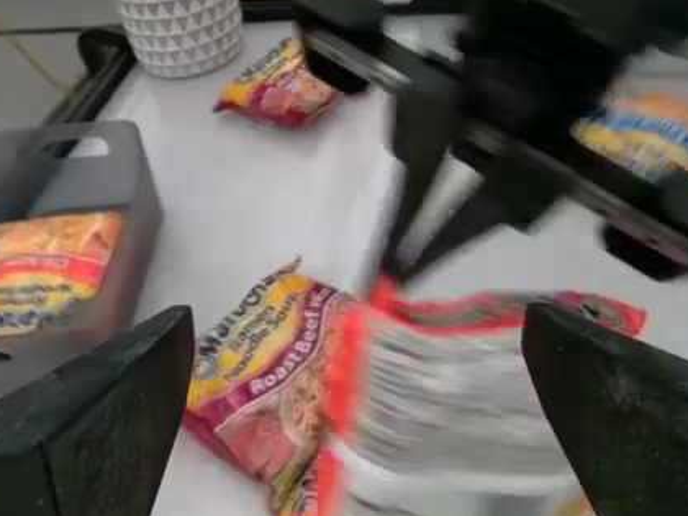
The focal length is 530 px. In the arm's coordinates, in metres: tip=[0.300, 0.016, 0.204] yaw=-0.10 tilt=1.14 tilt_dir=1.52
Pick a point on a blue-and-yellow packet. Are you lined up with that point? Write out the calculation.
Blue-and-yellow packet: pixel (657, 131)
Where the gripper would land if lowered straight down: below the image
Offset right in the image: about 0.230 m
Offset up in the image: about 0.278 m
Image right, in the arm's axes = (cos(yaw), sin(yaw)) = (cos(-0.10), sin(-0.10)) = (0.995, -0.100)
Image up, in the arm's axes = (-sin(yaw), cos(yaw)) = (0.100, 0.995)
Move = offset right * image right + offset up * image up = 0.230 * (0.995, -0.100) + 0.278 * (0.100, 0.995) = (0.257, 0.254) m
New position = tip + move = (0.300, 0.016) + (0.257, 0.254) = (0.557, 0.270) m
Length of the move = sqrt(0.257^2 + 0.254^2) = 0.361 m
Lined up (within 0.02 m)? 0.361 >= 0.02, so no
